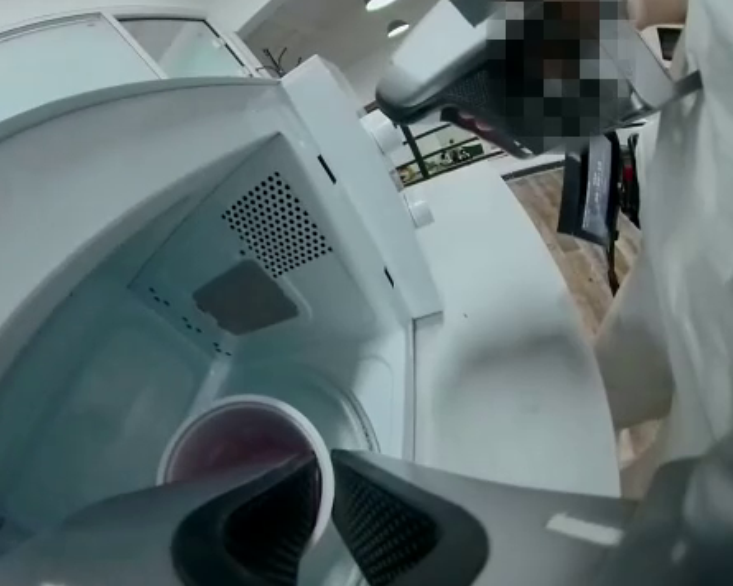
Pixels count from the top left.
<question>Range to the perforated vent seen at x=277, y=219? A rough figure will do. Write numbers in words.</question>
<answer>sixteen centimetres</answer>
<question>Estimate how far from the lens the cup seen at x=234, y=446 is. A rough figure will do. Write numbers in words.</question>
<answer>ten centimetres</answer>
<question>Please report the distance between the lens and the spot at x=322, y=453. A rough figure will do. Write numbers in words.</question>
<answer>nine centimetres</answer>
<question>At what distance from the camera does the spot at x=407, y=280 appear? A rough figure will do. Write numbers in words.</question>
<answer>twenty-four centimetres</answer>
<question>Who's farther from the camera here, the spot at x=190, y=364 or the spot at x=552, y=339?</question>
<answer>the spot at x=190, y=364</answer>
<question>What distance separates the cup seen at x=234, y=446 from the perforated vent seen at x=277, y=219? A rough figure will do. Write numbers in words.</question>
<answer>fourteen centimetres</answer>
<question>Any idea how far the spot at x=391, y=218 is from the spot at x=407, y=280? A rough figure will do. Write numbers in words.</question>
<answer>six centimetres</answer>
<question>What distance separates the spot at x=493, y=474 from the camera? A rough figure will do. Write numbers in words.</question>
<answer>fourteen centimetres</answer>
